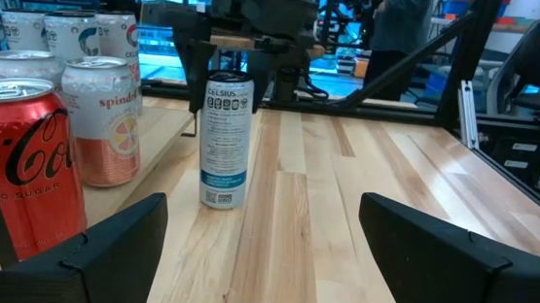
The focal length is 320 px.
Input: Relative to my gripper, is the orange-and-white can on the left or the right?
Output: From what I can see, left.
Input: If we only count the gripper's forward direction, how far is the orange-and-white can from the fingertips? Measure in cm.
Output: 18.5 cm more.
